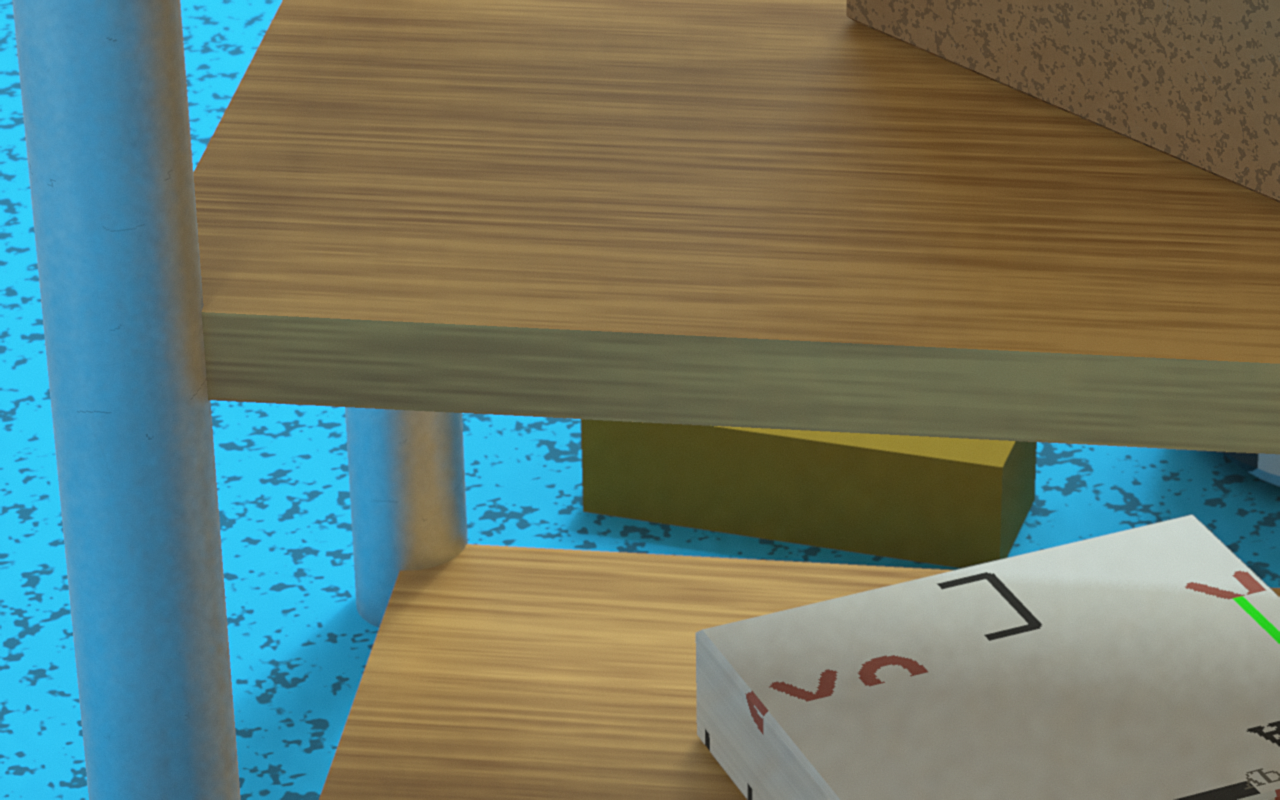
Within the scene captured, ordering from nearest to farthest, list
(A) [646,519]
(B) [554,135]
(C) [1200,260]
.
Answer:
(C) [1200,260] → (B) [554,135] → (A) [646,519]

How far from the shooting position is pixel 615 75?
22.59 inches

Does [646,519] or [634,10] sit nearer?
[634,10]

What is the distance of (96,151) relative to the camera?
495 millimetres

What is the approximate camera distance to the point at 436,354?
51.3 cm

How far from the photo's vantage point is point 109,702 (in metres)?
0.534

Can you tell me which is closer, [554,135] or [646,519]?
[554,135]

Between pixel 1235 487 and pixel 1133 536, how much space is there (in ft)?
0.273

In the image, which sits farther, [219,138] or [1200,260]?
[219,138]

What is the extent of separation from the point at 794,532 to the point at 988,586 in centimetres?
8.1

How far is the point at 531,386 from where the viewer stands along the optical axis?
51.4 centimetres

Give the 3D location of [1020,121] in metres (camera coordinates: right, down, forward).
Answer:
(0.050, -0.037, 0.559)

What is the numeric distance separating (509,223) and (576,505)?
0.224 m

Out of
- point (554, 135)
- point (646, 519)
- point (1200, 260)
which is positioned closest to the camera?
point (1200, 260)

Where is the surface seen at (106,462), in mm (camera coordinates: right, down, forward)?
(-65, 8, 516)

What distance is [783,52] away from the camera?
579 mm

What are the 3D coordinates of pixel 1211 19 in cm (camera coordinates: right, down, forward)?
(7.2, -4.8, 53.3)

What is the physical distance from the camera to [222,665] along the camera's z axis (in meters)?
0.537

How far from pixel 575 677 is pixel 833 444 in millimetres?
74

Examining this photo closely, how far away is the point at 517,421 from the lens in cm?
78.2

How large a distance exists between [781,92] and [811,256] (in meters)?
0.049

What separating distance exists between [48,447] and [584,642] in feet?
0.441

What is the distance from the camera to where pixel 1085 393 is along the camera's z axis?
50.4cm
